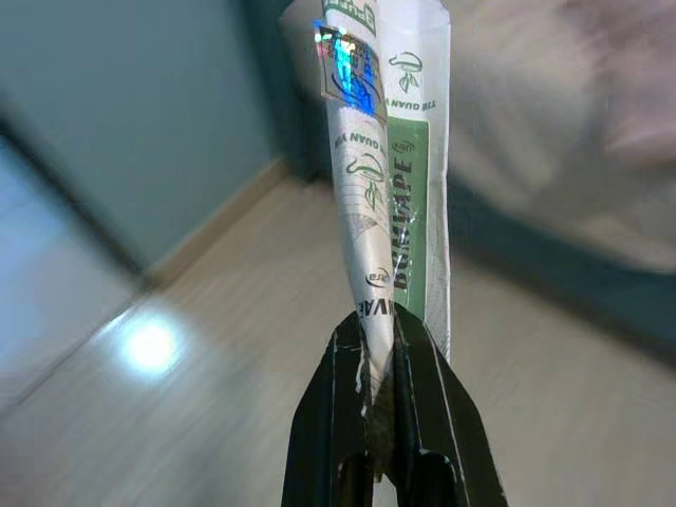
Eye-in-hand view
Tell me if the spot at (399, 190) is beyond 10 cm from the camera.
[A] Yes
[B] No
[A] Yes

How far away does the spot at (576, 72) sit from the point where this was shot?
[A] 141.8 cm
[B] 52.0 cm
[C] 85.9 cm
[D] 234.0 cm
[B] 52.0 cm

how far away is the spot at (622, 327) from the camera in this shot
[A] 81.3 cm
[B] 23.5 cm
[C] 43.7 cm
[A] 81.3 cm

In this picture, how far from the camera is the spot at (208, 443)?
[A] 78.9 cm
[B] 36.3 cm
[A] 78.9 cm

